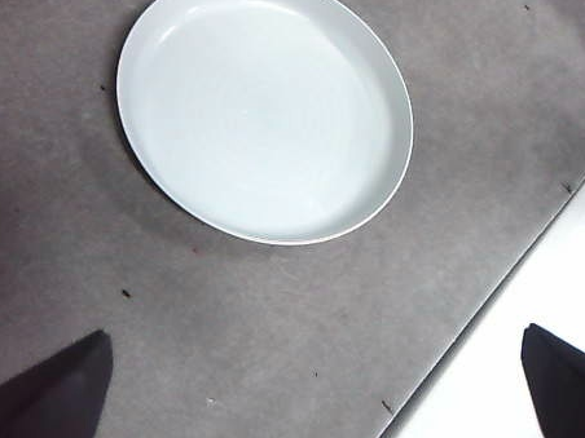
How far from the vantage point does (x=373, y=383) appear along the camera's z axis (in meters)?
0.340

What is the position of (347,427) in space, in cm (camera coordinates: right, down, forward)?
(3.1, 11.5, 32.8)

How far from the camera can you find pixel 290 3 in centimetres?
39.4

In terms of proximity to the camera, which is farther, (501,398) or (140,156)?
(501,398)

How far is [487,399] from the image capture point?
1.174ft

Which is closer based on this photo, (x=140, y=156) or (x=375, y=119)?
(x=140, y=156)

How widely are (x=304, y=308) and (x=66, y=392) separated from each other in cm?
24.2

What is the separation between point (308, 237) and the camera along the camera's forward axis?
0.345m

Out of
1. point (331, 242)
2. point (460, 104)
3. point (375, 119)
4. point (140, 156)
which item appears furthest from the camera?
point (460, 104)

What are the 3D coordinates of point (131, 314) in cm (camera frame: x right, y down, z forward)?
(-8.4, 5.0, 31.3)

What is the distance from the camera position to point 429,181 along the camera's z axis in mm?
396

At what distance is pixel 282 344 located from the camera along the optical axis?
332 mm

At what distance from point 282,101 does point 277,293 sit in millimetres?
125

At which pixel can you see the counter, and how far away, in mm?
(504,47), 457 mm

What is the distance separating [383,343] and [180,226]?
0.450 ft

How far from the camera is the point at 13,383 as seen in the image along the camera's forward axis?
10.1 centimetres

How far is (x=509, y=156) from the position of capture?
42.3 cm

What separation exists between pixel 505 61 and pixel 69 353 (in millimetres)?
427
